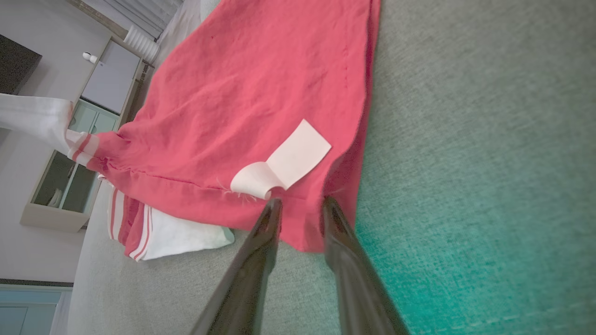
The distance from the camera to the spot at x=425, y=240 is 91 millimeters.
The distance from the camera to the spot at x=328, y=136 is 120 millimeters.
The distance from the camera to the spot at x=103, y=110 is 1991 millimeters.
The distance from the camera to the spot at x=455, y=31 is 94 millimeters.
The distance from the camera to the spot at x=521, y=126 is 77 millimeters.
The distance from the camera to the spot at x=538, y=311 is 69 millimeters.
From the lens, the spot at x=235, y=165 is about 146 millimeters away.
